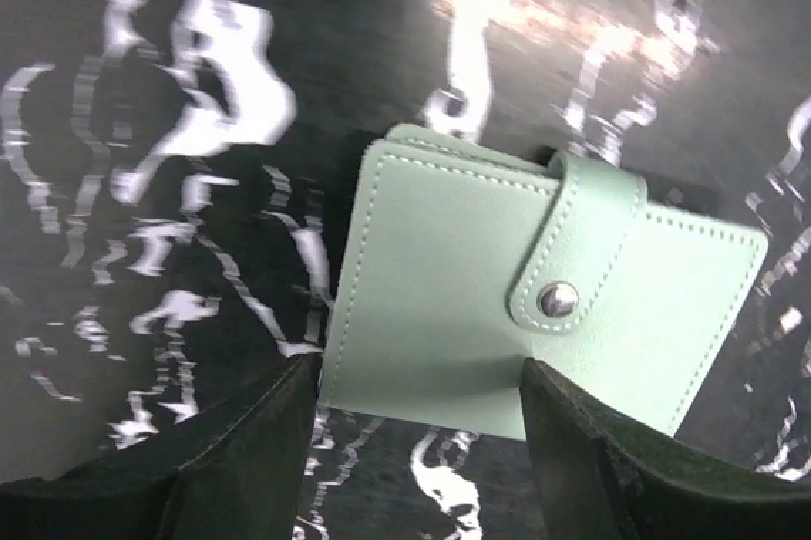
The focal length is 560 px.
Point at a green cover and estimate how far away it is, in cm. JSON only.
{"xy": [461, 228], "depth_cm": 13.0}
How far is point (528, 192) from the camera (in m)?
0.127
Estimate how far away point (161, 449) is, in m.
0.083
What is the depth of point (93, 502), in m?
0.049
